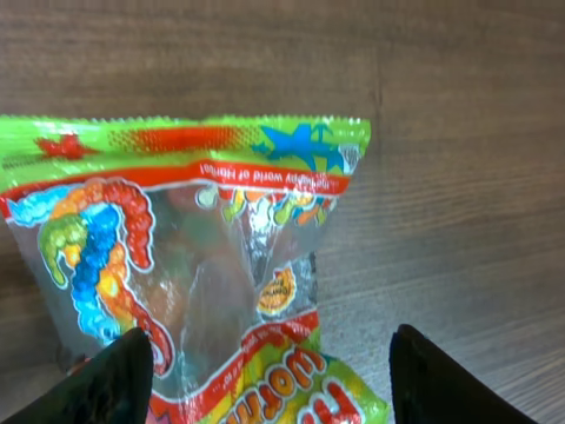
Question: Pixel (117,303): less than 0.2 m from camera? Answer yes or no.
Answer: Yes

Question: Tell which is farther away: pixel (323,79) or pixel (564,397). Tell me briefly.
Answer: Pixel (564,397).

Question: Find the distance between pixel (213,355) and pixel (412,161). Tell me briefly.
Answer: Just about 0.150 m.

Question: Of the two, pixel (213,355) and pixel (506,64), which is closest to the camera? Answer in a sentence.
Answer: Pixel (213,355) sits closer.

